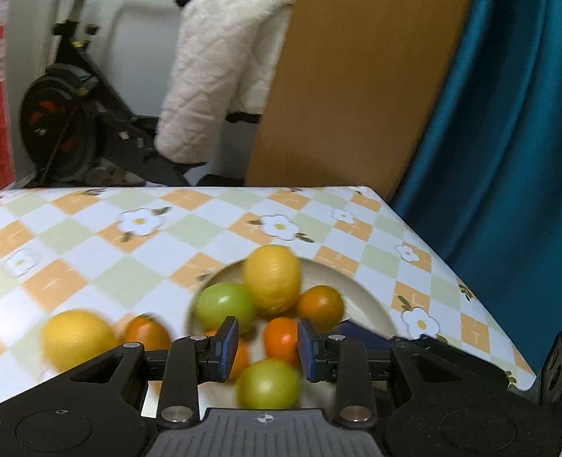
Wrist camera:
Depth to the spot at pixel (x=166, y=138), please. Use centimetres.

70.7

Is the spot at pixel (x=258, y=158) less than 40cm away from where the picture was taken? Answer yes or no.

no

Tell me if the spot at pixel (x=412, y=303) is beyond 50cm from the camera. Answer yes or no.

no

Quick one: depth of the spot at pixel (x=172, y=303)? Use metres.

0.262

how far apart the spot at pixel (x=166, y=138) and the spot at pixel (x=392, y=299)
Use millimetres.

638

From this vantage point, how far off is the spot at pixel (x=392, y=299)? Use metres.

0.344

